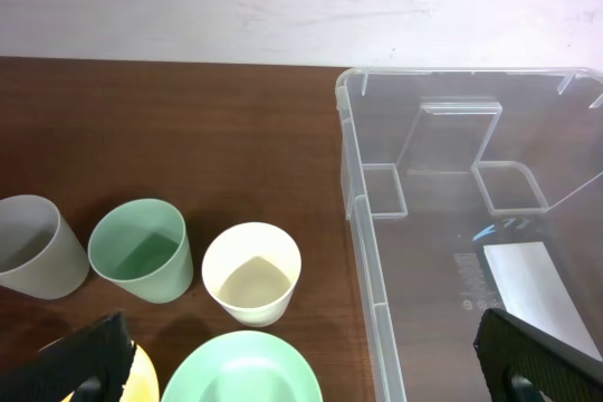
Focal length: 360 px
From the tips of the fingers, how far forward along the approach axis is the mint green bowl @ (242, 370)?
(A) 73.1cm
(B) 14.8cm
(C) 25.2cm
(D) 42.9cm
(B)
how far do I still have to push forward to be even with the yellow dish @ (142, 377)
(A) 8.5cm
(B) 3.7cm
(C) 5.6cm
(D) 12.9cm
(D)
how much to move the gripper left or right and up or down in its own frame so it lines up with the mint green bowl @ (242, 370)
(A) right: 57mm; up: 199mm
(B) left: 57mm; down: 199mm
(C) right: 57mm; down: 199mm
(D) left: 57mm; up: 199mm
(B)
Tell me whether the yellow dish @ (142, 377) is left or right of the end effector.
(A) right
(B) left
(B)
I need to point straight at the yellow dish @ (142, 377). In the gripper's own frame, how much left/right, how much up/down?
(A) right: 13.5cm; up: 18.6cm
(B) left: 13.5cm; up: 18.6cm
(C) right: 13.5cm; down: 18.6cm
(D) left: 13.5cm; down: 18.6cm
(D)
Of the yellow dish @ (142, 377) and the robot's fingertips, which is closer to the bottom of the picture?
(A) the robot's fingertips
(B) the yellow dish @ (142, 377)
(B)
